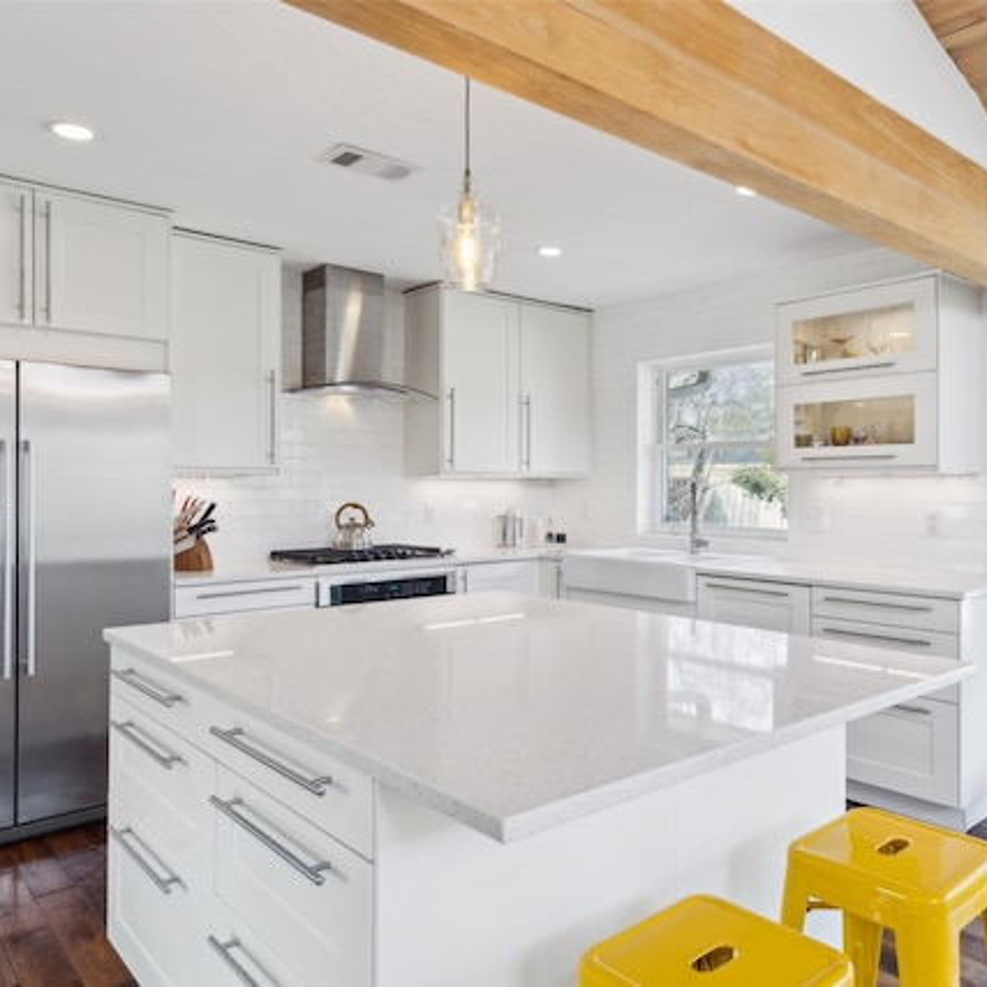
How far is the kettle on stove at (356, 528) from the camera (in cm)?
468.9
